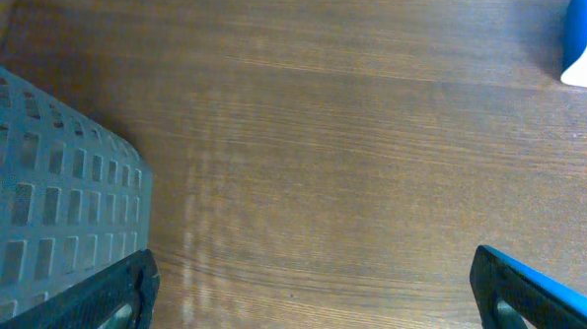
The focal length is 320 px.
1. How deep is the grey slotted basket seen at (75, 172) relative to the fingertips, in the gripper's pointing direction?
Approximately 154 millimetres.
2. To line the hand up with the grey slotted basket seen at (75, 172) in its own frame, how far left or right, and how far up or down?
197 millimetres left, 57 millimetres down.
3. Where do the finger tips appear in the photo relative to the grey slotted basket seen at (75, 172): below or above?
Below.
